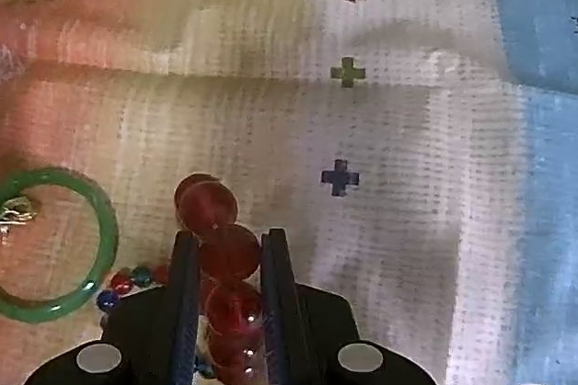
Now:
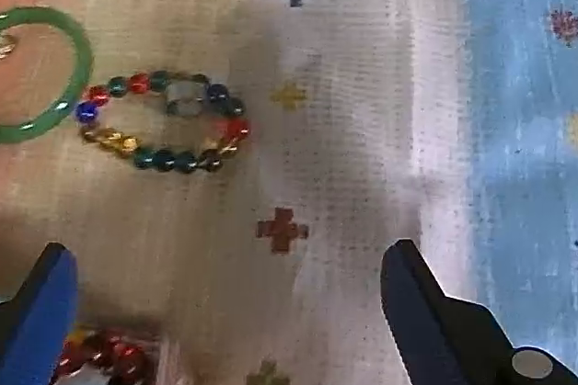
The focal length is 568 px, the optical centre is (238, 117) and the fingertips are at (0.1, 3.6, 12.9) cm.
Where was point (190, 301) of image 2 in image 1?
out of view
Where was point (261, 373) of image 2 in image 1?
out of view
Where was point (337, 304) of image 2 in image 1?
out of view
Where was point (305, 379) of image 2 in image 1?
out of view
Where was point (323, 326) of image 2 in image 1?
out of view
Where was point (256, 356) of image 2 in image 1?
out of view
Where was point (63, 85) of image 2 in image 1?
[87, 266]
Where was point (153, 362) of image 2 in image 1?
out of view
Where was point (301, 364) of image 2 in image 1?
out of view
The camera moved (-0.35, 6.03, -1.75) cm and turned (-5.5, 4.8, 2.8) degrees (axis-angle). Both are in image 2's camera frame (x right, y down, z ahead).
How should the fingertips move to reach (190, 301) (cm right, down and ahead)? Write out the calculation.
In image 1: out of view, so can't triangulate
Depth by eye ≈ 20.5 cm
Right of the camera ≈ -1.8 cm
Down from the camera ≈ 6.9 cm
From the fingertips = (right, down, depth) - fingertips = (-1.8, 6.9, 20.5) - (0.1, 3.6, 12.9) = (-1.9, 3.3, 7.6) cm
Is that point where the fingertips would close? no
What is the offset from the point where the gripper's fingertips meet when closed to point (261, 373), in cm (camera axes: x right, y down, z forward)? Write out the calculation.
In image 1: out of view, so can't triangulate
Depth by eye ≈ 18.5 cm
Right of the camera ≈ 0.8 cm
Down from the camera ≈ 9.0 cm
From the fingertips = (right, down, depth) - fingertips = (0.8, 9.0, 18.5) - (0.1, 3.6, 12.9) = (0.7, 5.4, 5.6) cm
Is that point where the fingertips would close? no
